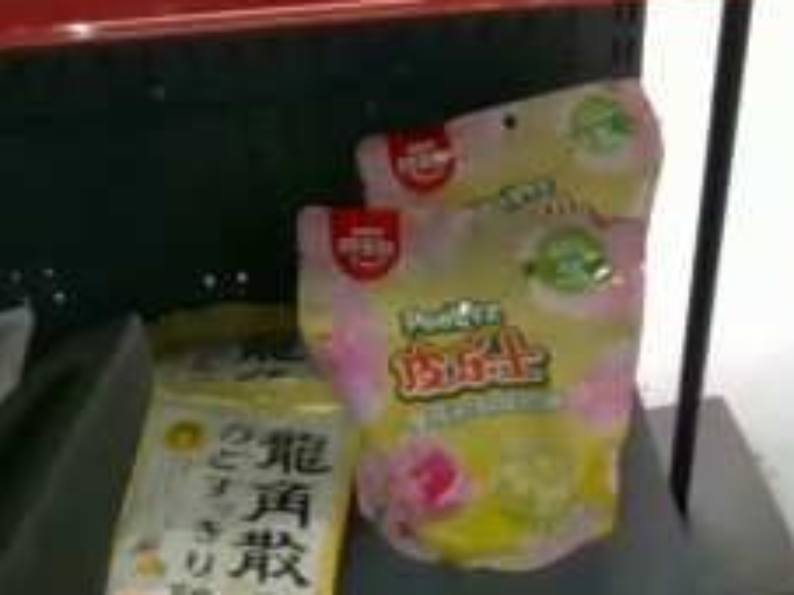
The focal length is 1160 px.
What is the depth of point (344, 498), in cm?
66.2
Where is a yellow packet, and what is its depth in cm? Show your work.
Location: (466, 309)
Opposite edges: (334, 384), (635, 396)
Size in the image = √((635 - 334)² + (396 - 384)²) = 301 px
Actual size ≈ 15.4 cm
Depth = focal length × actual size / size in the image = 1160 × 15.4 / 301 = 59.3 cm
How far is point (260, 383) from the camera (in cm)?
71.7
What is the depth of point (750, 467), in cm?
127.4
